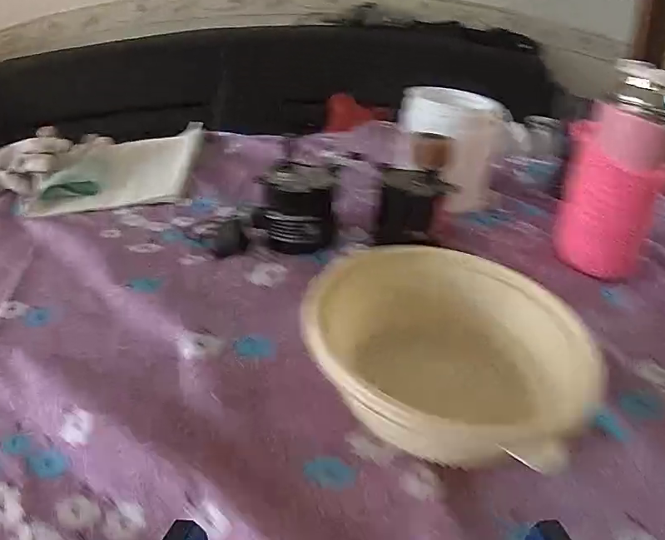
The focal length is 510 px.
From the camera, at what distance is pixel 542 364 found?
257 mm

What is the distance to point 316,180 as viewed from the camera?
1.252 ft

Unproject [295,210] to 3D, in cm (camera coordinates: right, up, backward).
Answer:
(-2.7, 4.4, -37.6)

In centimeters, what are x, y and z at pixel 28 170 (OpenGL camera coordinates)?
(-32.9, 12.6, -48.7)

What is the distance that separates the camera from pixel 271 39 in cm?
135.3

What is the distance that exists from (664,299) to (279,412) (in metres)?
0.330

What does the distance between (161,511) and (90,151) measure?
0.467 meters

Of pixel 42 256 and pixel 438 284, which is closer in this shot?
pixel 438 284

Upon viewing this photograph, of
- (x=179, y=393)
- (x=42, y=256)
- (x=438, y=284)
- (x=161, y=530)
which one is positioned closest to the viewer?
(x=161, y=530)

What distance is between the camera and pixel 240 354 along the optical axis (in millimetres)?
281

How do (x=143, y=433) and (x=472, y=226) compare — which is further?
(x=472, y=226)

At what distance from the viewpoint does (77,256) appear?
1.250ft

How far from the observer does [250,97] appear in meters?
1.364

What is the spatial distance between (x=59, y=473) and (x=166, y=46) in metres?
1.403

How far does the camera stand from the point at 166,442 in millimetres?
216

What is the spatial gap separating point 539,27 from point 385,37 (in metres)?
0.591

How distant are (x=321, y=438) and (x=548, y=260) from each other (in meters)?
0.274

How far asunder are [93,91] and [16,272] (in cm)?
118.8

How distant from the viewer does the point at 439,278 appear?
0.290m

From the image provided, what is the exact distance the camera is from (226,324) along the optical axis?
11.96 inches

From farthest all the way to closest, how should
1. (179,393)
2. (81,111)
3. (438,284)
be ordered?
(81,111) → (438,284) → (179,393)

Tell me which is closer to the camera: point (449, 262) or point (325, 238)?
point (449, 262)

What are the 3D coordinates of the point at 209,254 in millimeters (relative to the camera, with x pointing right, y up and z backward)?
(-94, 14, -388)
